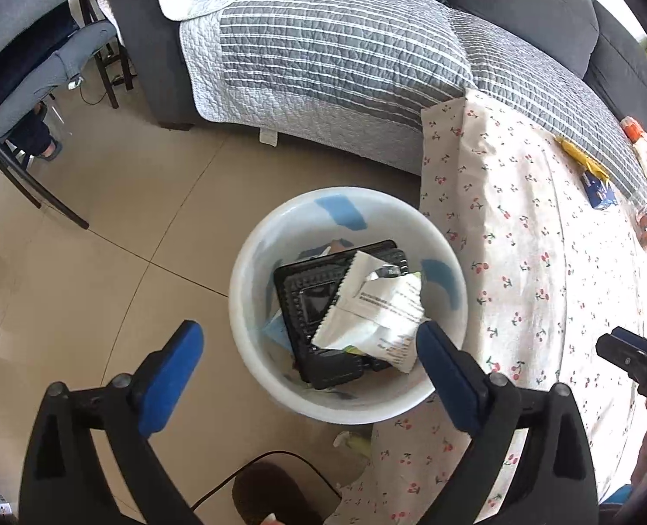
Tell me the distance from the viewpoint to pixel (431, 292). (in centimetres) Roughly is fine. Format: JSON
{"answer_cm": 24}
For this image, is the camera closer to pixel (341, 162) or not, when compared with pixel (412, 36)? Format: JSON
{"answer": false}
Looking at this photo, what's the depth of pixel (395, 96) (centimetres)? Roughly is fine. Format: JSON
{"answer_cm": 37}
How far is pixel (395, 96) from pixel (431, 292) (centimetres)? Roughly is fine. Format: JSON
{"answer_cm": 33}
Pixel (422, 246) and pixel (268, 188): which one is nearer to the camera? Format: JSON
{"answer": "pixel (422, 246)"}
Depth to pixel (452, 444), please. (in centimetres) Roughly is fine. Format: JSON
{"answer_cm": 15}
Distance, pixel (452, 444) to pixel (412, 36) (centimetres)? Roughly is fine. Format: JSON
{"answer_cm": 50}
